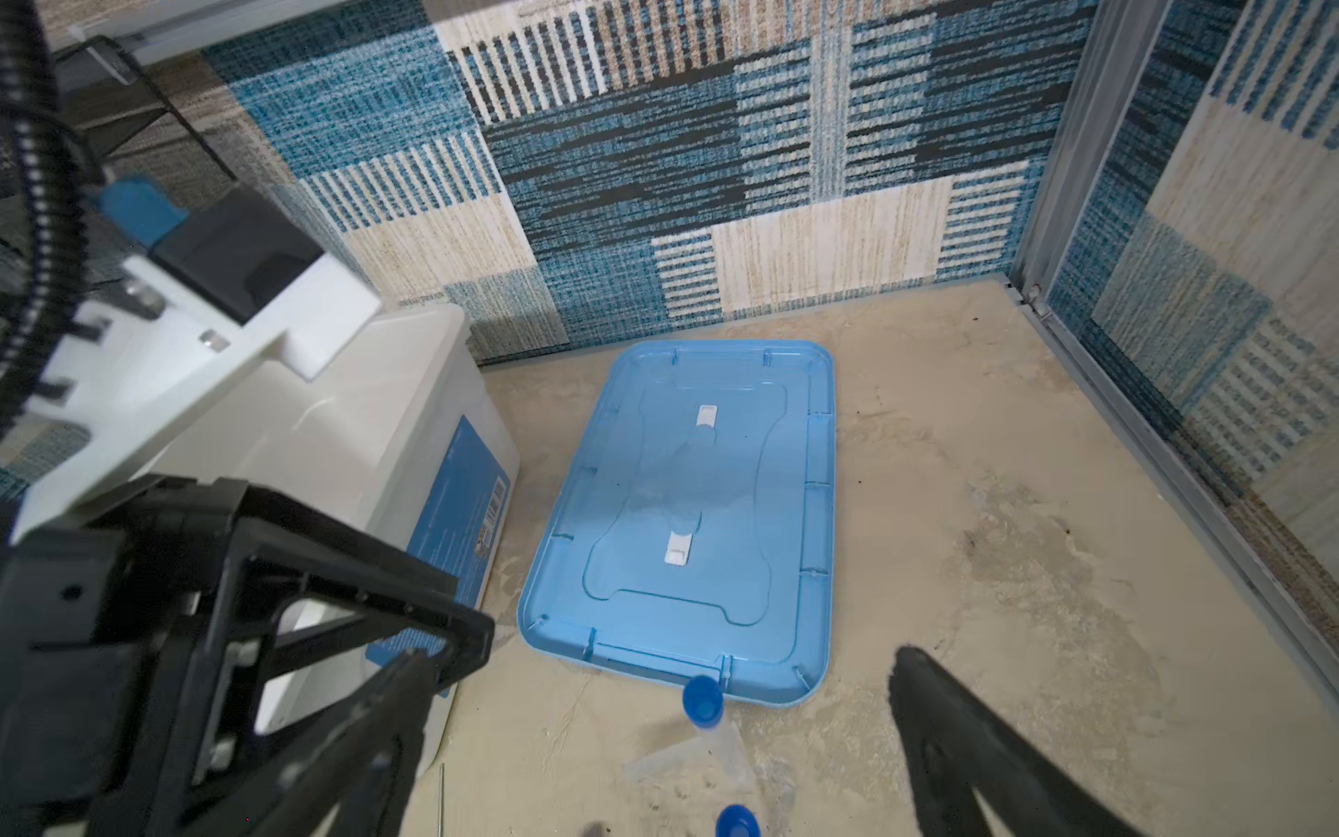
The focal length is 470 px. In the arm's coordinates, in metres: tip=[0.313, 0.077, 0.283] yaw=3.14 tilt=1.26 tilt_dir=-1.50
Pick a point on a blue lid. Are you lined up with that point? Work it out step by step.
Blue lid: pixel (681, 570)
Going straight down, the gripper lands: below the picture
Gap right in the picture ~ -0.040 m
Gap up in the picture ~ 0.158 m
Picture right, in the arm's axes = (cos(yaw), sin(yaw)) = (cos(3.14), sin(3.14)) = (-1.000, 0.002)
Picture up, in the arm's axes = (-sin(yaw), cos(yaw)) = (-0.002, -1.000)
Move = gap right * picture right + gap up * picture up = -0.040 * (-1.000, 0.002) + 0.158 * (-0.002, -1.000) = (0.040, -0.158) m
Target = tip + move = (0.313, 0.077) + (0.040, -0.158) = (0.353, -0.081) m
Length of the move = sqrt(0.040**2 + (-0.158)**2) = 0.163 m
Lined up (within 0.02 m)? 0.163 >= 0.02, so no
